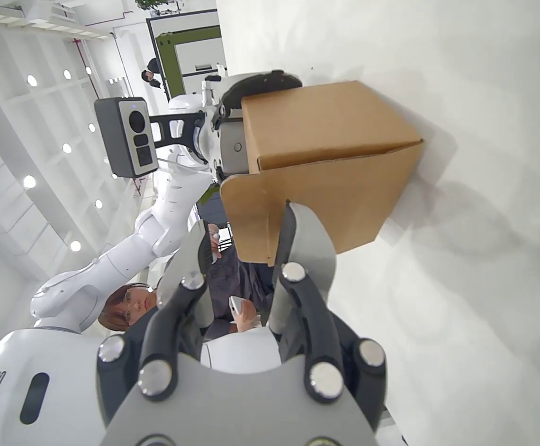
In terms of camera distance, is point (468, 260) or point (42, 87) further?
point (42, 87)

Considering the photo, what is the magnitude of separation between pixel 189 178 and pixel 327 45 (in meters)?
0.283

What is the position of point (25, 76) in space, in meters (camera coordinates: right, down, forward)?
(-4.790, -2.890, 3.536)

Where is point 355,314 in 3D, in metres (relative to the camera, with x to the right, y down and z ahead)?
(0.094, 0.100, 0.254)

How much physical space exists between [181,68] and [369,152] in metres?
0.871

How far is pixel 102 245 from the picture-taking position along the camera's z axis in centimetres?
517.8

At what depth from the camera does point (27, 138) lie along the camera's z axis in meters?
3.549

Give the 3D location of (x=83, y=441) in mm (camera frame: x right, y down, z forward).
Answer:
(-252, 301, 257)

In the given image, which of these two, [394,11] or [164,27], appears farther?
[164,27]

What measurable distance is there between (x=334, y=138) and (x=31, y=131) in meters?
6.057

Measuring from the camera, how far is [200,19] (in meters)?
1.198

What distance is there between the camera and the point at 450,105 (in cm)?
10.2

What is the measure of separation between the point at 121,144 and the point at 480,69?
23.2 cm

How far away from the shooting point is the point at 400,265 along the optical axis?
0.551 ft

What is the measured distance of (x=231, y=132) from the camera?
0.199 metres

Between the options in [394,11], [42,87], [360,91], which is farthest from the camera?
[42,87]

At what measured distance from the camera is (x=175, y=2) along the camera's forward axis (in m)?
4.061

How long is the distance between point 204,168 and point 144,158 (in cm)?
17.2

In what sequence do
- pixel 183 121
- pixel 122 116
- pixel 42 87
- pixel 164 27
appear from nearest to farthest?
1. pixel 122 116
2. pixel 183 121
3. pixel 164 27
4. pixel 42 87

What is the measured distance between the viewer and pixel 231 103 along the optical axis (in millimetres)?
160

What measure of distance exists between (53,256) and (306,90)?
5774 millimetres

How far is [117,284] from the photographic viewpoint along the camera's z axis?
0.514 meters

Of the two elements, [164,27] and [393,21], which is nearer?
[393,21]
